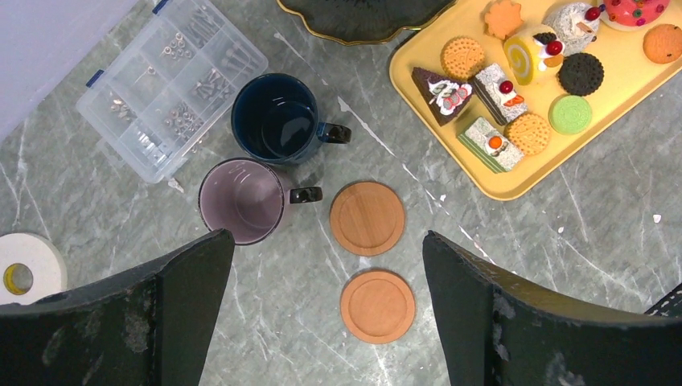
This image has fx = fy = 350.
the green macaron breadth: 4.7 centimeters
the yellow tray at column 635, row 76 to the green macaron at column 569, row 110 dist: 8.5 centimeters
